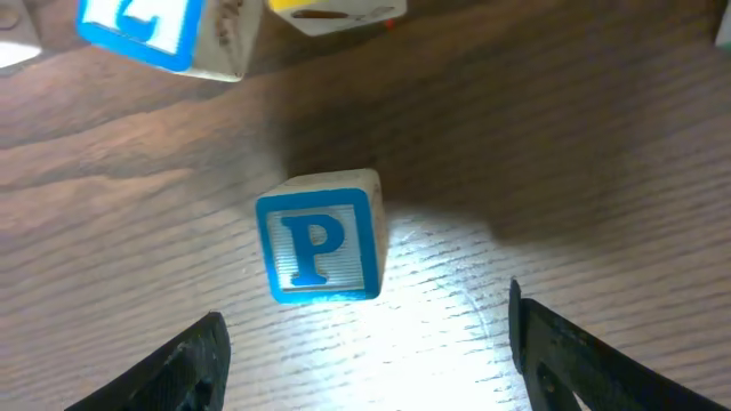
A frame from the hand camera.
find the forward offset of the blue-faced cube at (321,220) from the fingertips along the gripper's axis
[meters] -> 0.009 m
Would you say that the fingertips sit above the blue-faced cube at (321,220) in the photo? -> No
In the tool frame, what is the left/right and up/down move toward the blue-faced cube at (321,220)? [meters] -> Left by 0.010 m; up by 0.029 m
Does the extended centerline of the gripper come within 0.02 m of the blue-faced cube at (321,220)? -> No
